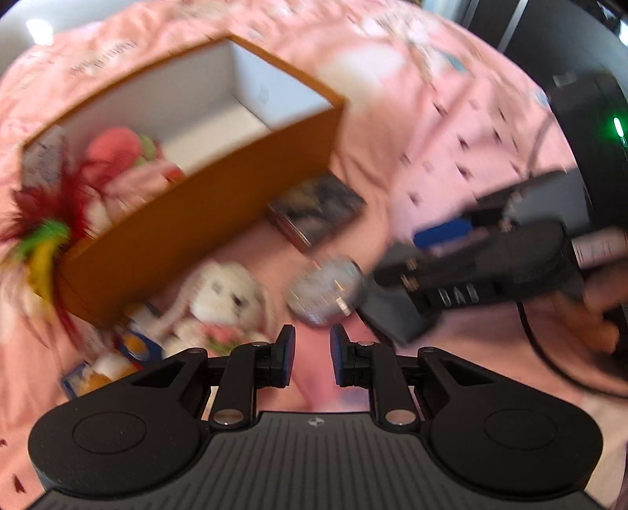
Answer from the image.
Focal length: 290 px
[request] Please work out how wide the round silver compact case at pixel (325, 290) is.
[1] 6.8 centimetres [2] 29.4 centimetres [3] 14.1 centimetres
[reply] 1
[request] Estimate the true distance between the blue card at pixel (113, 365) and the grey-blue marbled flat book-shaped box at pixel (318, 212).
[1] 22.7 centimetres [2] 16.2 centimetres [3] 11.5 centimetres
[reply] 1
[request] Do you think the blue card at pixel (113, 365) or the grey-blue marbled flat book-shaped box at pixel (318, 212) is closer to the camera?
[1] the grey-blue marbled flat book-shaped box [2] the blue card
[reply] 2
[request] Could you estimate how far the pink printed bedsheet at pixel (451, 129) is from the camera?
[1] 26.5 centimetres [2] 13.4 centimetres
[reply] 1
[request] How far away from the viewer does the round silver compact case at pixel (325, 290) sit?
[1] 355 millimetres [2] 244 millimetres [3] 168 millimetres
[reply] 2
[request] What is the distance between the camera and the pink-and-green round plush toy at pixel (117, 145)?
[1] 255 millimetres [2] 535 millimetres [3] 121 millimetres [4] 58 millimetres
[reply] 1
